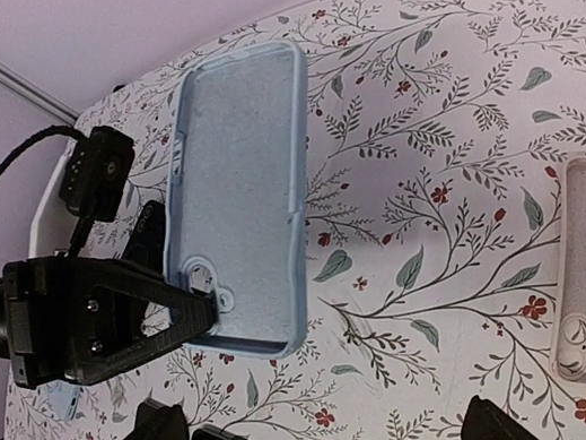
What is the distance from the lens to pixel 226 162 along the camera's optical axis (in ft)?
0.616

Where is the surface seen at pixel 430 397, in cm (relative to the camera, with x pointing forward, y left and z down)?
(21.9, -8.8, 11.4)

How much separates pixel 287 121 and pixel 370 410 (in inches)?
7.57

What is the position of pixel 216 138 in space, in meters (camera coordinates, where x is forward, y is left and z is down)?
(0.193, 0.040, -0.042)

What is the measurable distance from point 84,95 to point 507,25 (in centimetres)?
79.3

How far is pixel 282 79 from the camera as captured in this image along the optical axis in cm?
18.6

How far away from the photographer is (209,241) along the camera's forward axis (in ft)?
0.610

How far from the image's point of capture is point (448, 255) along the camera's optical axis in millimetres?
248

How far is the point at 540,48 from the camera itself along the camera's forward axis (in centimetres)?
26.0

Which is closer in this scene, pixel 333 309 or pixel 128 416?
pixel 333 309

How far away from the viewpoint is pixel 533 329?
0.200 meters

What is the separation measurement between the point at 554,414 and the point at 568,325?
0.056 meters

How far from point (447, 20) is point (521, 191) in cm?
19.6

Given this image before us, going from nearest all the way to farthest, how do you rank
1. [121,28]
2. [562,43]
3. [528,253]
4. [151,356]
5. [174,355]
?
[151,356], [528,253], [562,43], [174,355], [121,28]

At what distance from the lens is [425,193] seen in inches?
10.78

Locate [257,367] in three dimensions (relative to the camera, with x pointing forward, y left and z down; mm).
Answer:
(295, 29, 118)

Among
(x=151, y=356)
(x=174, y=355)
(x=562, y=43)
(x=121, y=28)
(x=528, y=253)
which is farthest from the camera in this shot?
(x=121, y=28)

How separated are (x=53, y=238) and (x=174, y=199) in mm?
79

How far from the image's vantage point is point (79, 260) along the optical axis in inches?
6.90

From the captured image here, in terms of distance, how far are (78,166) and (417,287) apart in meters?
0.228

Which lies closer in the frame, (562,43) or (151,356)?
(151,356)

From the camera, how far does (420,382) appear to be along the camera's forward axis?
0.743 ft

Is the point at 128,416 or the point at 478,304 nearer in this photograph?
the point at 478,304
